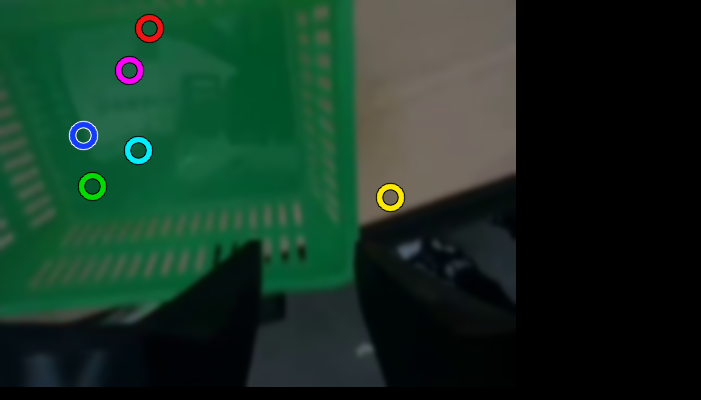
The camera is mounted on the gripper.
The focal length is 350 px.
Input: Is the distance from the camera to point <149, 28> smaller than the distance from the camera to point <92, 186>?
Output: Yep.
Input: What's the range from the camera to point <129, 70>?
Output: Roughly 0.160 m.
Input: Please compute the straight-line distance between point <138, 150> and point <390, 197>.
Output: Roughly 0.131 m.
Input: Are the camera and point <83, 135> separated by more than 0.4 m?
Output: Nope.
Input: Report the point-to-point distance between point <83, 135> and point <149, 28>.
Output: Roughly 0.062 m.
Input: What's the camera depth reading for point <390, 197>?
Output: Roughly 0.179 m.
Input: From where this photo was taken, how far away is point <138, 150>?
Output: Roughly 0.176 m.
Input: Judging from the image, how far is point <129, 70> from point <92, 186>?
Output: Roughly 0.064 m.
